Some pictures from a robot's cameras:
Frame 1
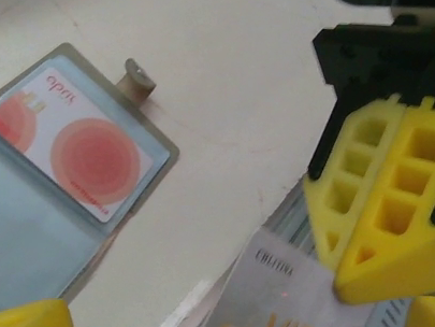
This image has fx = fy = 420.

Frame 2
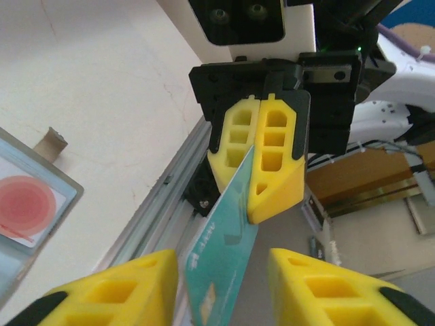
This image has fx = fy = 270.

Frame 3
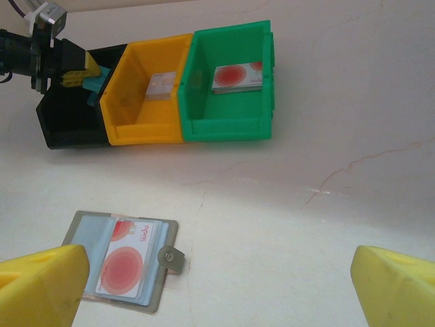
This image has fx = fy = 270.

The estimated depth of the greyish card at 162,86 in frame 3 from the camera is 471 millimetres.
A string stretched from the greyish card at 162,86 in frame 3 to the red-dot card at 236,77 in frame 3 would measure 134 millimetres.
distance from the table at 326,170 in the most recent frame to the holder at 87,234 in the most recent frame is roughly 323 millimetres
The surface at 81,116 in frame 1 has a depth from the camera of 257 millimetres.
